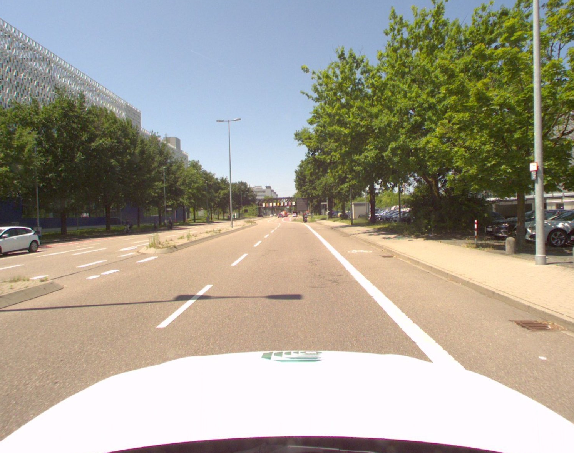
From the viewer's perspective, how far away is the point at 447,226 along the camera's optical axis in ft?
66.3

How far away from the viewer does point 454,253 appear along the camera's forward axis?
11.7m

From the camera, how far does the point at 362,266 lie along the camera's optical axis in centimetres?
1057

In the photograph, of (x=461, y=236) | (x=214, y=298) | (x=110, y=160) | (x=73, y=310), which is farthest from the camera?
(x=110, y=160)

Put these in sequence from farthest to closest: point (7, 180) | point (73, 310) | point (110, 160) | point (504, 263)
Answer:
point (110, 160) → point (7, 180) → point (504, 263) → point (73, 310)

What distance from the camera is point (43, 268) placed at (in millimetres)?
11752

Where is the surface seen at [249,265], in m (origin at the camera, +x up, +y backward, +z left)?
(-1.11, -10.91, 1.09)

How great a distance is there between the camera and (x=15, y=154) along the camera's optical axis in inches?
1226

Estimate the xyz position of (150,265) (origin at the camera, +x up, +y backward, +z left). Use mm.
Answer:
(-1148, -11187, 4078)

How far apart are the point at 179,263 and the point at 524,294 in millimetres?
8930

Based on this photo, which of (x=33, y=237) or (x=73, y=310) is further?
(x=33, y=237)

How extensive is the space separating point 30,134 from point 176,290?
3486 centimetres

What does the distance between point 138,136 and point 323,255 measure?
1776 inches

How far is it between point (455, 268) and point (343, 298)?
3.96m

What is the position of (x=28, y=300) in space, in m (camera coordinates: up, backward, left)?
(-1.31, -6.84, 4.69)

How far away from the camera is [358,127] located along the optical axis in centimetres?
1889

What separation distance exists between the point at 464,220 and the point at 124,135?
43.8m

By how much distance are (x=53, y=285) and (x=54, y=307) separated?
5.62 feet

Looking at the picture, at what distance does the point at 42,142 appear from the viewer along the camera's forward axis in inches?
1500

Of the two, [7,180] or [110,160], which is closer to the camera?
[7,180]

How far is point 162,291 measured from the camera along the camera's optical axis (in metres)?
7.53

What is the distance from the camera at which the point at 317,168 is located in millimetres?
32031
